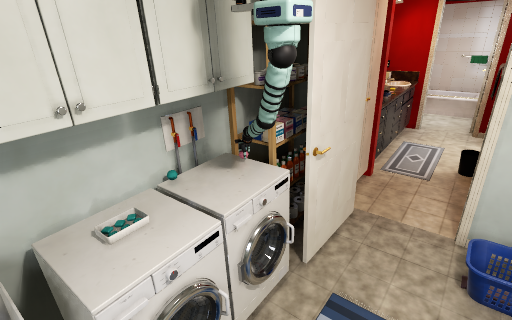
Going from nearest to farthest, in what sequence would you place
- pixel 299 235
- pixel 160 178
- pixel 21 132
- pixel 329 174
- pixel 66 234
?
pixel 21 132
pixel 66 234
pixel 160 178
pixel 329 174
pixel 299 235

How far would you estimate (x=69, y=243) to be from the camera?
1.25m

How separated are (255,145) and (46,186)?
5.090ft

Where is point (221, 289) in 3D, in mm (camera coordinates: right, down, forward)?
(-176, 663, 1482)

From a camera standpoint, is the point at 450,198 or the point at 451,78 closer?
the point at 450,198

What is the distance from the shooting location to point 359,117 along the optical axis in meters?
2.38

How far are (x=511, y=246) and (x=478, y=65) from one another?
5.00 metres

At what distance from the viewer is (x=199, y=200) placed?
5.020 feet

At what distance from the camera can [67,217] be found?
1413 mm

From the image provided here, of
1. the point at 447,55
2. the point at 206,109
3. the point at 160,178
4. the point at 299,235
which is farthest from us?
the point at 447,55

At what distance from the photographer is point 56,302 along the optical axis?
1.39 metres

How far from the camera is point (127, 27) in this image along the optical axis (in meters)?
1.13

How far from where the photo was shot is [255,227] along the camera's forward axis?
1.62m

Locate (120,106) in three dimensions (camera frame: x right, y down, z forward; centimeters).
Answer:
(-55.1, -21.8, 117.8)

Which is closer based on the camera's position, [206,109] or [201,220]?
[201,220]

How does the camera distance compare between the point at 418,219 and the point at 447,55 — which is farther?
the point at 447,55

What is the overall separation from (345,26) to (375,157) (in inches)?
88.92

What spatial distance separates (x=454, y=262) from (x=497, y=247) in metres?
0.32

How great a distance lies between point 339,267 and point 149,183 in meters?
1.50

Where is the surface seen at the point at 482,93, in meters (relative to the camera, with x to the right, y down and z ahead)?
(3.453, -1.014, 4.415)

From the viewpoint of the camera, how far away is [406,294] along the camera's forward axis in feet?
6.37

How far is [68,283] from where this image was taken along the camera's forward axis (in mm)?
1044

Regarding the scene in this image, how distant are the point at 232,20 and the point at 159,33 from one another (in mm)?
474
